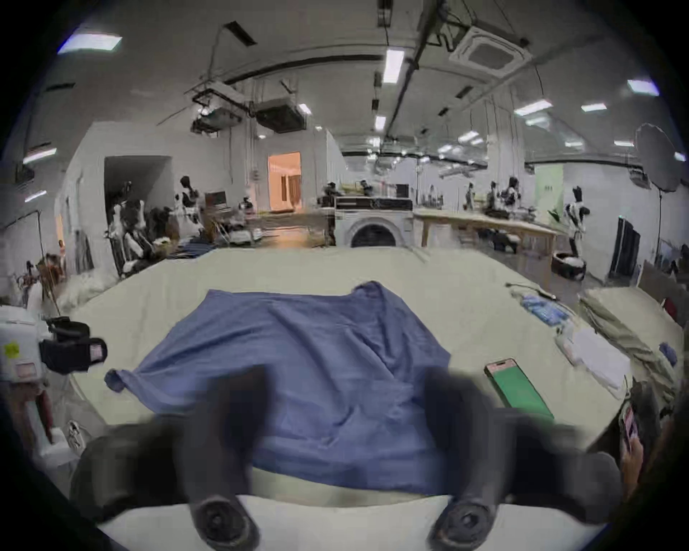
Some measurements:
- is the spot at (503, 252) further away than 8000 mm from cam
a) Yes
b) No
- b)
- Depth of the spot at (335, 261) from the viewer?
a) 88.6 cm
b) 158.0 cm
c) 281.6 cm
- a)
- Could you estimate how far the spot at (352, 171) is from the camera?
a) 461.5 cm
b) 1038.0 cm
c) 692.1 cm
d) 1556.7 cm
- c)
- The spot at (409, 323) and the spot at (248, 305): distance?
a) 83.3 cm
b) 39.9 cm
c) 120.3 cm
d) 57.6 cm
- b)
